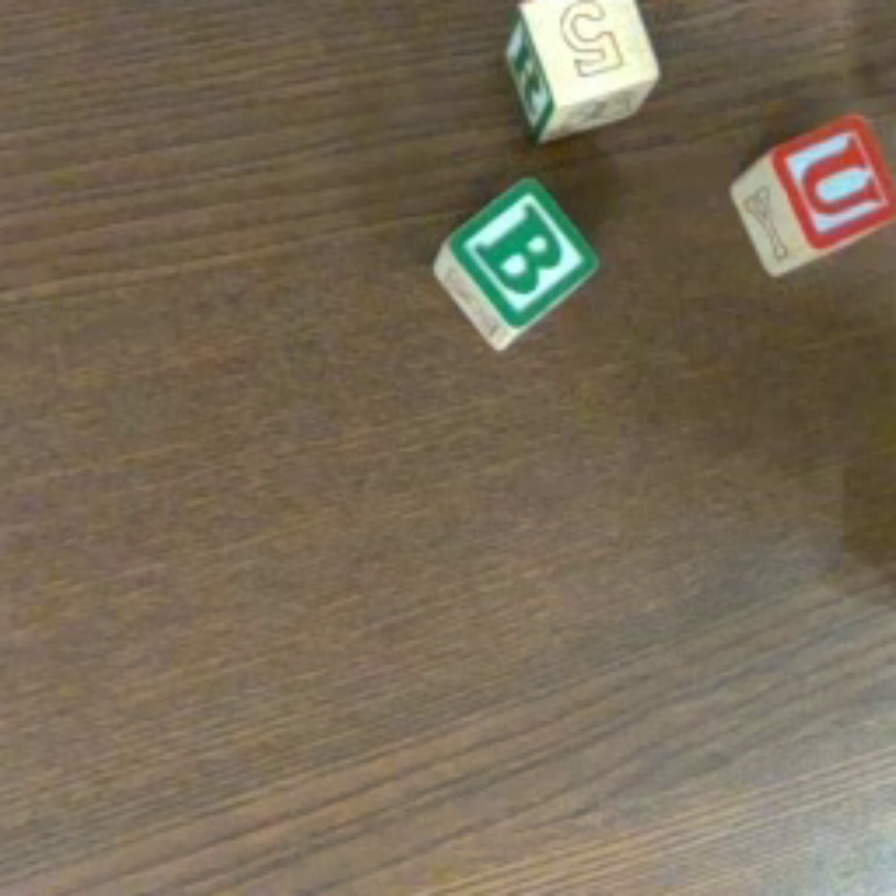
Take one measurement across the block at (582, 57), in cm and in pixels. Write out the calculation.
Actual size: about 3.8 cm
Edge pixels: (511, 80), (645, 38)
Size in the image = sqrt((645 - 511)^2 + (80 - 38)^2) = 140 px
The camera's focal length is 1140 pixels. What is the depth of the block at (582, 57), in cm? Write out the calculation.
Depth = focal length * actual size / size in the image = 1140 * 3.8 / 140 = 30.9 cm
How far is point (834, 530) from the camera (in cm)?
33.0
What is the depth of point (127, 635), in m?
0.30
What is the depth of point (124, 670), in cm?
29.7
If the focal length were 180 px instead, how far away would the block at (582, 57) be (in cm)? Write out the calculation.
Depth = focal length * actual size / size in the image = 180 * 3.8 / 140 = 4.9 cm
